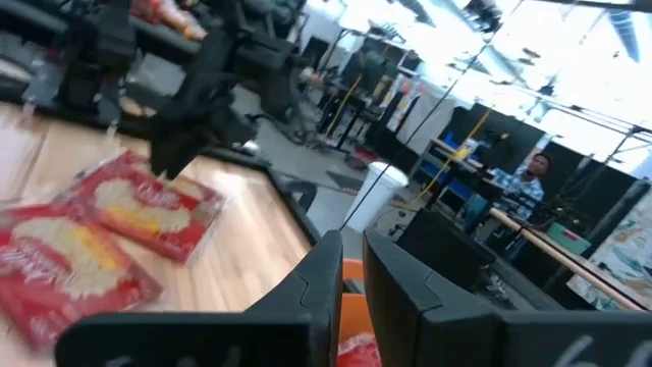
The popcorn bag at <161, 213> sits 43.8 cm from the camera.
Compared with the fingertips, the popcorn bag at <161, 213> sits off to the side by 22.6 cm to the left.
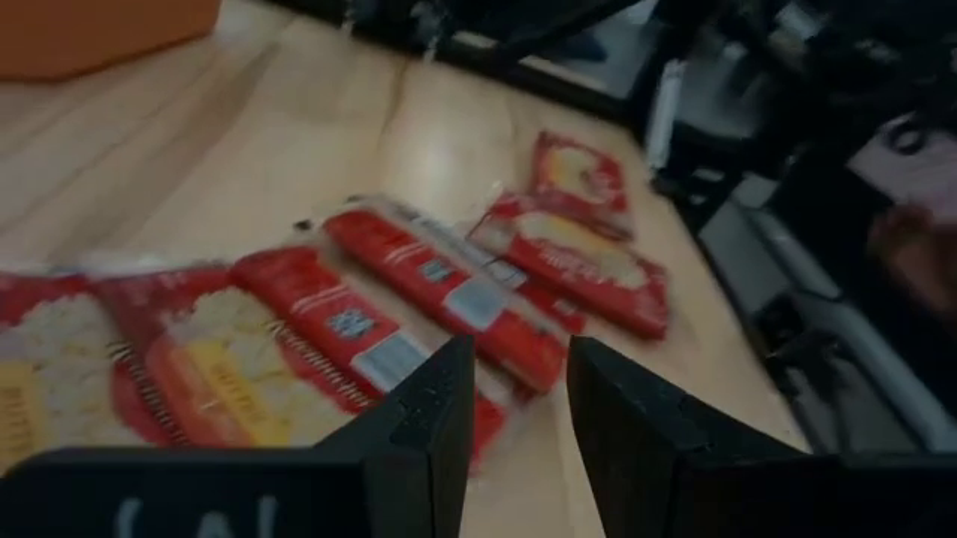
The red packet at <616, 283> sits 39.0 cm from the camera.
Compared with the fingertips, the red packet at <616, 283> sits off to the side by 9.7 cm to the right.
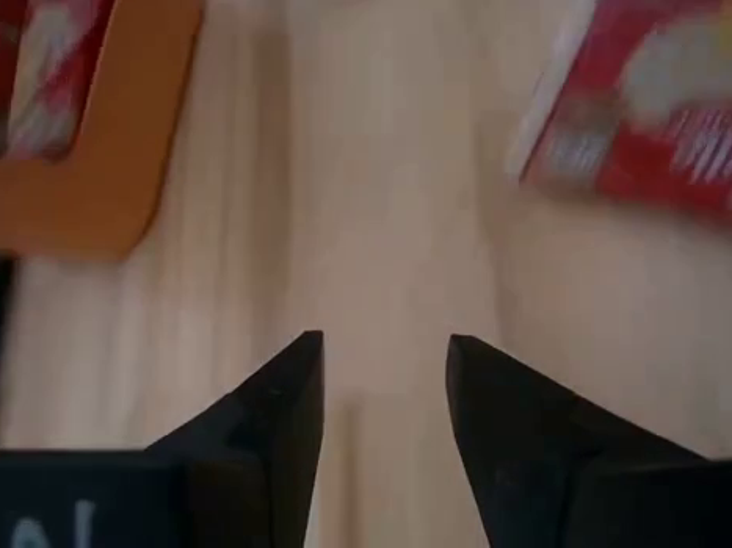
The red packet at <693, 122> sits 19.9 cm from the camera.
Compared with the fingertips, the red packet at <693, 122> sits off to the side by 12.7 cm to the right.
